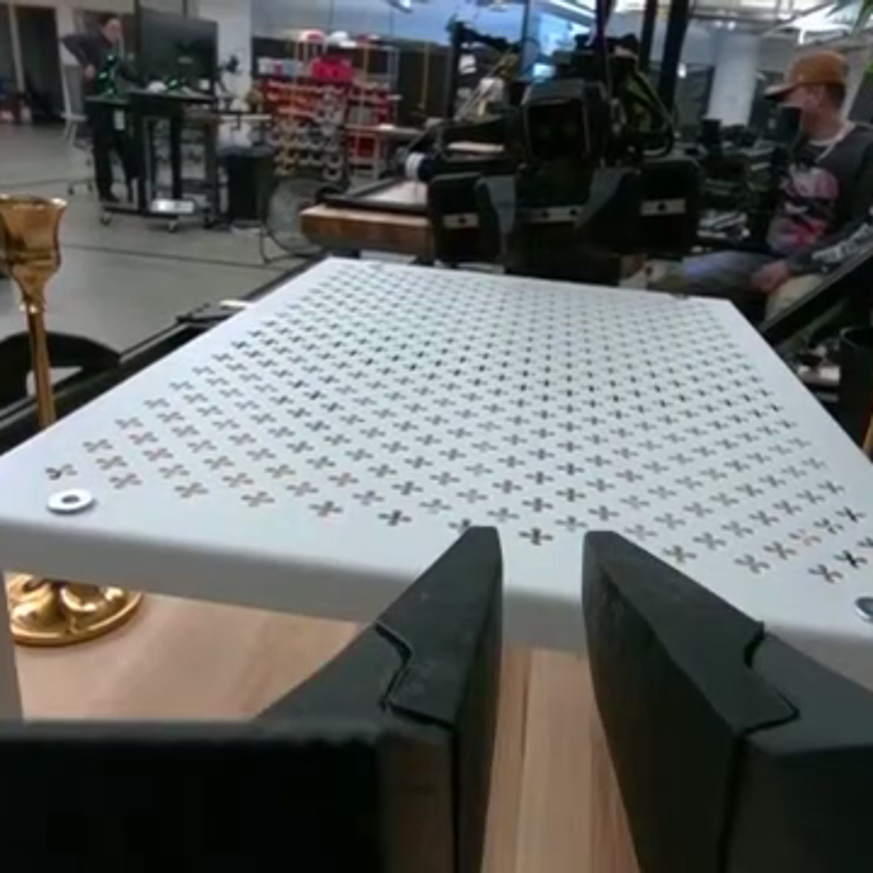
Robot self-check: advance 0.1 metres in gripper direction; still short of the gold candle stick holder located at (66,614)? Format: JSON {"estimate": true}
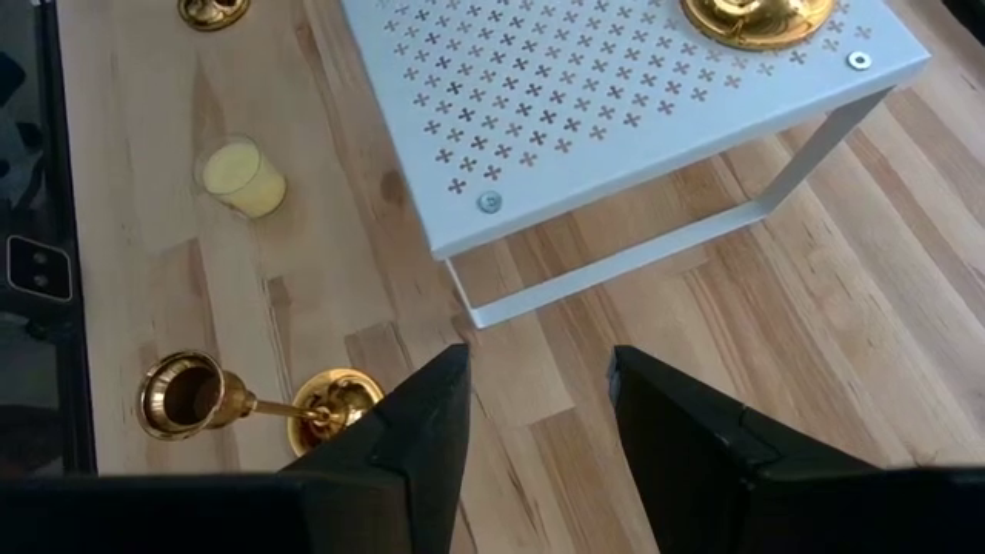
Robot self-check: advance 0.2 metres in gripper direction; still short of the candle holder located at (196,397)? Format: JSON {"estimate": false}
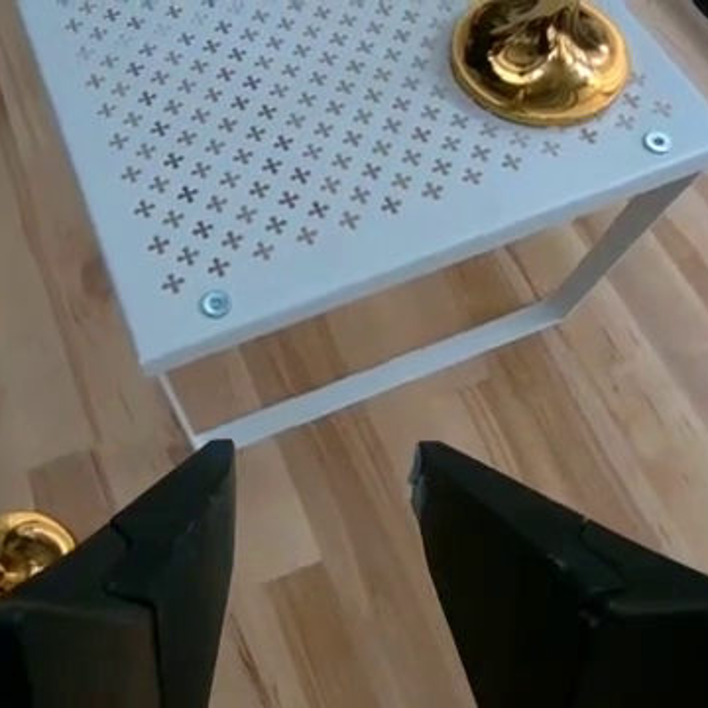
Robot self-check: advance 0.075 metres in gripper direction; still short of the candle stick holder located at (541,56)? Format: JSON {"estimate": true}
